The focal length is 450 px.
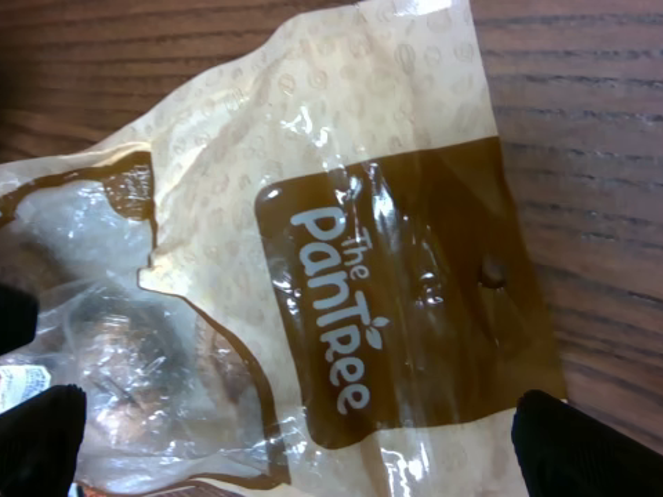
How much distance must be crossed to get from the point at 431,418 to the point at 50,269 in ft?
0.45

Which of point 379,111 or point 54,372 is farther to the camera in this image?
point 54,372

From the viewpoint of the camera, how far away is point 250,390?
13.7 cm

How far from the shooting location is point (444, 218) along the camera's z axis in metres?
0.12

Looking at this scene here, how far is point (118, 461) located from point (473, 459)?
11.6 cm

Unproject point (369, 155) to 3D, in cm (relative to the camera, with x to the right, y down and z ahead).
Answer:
(1.0, -2.6, 12.5)

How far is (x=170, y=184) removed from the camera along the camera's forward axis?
0.15 meters

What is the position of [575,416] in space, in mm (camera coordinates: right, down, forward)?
(43, 29, 81)

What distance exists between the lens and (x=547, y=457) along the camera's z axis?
8.5cm

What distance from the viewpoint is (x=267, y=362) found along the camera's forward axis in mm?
136

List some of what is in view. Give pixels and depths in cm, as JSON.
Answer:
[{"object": "brown logo panel", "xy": [416, 291], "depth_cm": 12.4}]

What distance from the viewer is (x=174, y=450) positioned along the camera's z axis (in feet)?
0.47

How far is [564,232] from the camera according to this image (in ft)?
0.38

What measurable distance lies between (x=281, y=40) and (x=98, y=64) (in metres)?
0.08

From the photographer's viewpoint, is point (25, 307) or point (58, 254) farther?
point (58, 254)

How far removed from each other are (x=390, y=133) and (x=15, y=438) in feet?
0.35

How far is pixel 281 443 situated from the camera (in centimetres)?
13.5
